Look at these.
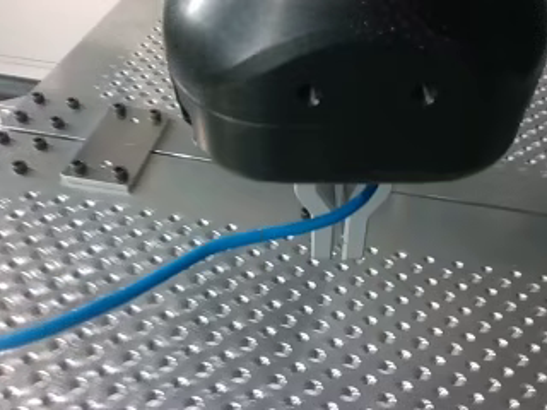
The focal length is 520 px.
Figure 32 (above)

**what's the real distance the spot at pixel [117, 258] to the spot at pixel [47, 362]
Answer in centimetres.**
7.7

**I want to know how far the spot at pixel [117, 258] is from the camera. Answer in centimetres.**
33.4

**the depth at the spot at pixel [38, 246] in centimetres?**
33.6

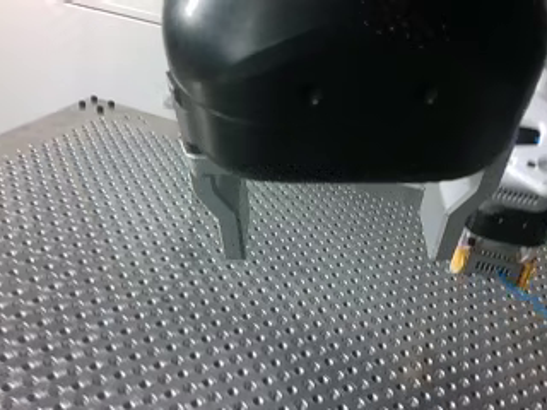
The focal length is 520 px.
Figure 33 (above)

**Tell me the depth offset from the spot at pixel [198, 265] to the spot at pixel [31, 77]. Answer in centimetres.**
94.4

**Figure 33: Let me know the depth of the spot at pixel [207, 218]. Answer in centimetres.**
58.8

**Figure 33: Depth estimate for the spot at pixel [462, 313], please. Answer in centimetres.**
50.3

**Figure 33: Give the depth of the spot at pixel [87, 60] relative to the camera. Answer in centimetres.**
137.4

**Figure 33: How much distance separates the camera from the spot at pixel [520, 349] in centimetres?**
46.9

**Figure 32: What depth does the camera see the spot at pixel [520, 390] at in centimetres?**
28.4

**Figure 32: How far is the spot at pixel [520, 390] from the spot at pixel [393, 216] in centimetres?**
14.7

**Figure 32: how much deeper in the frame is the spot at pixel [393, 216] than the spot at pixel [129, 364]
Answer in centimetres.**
10.5

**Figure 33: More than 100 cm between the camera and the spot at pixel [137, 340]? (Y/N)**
N

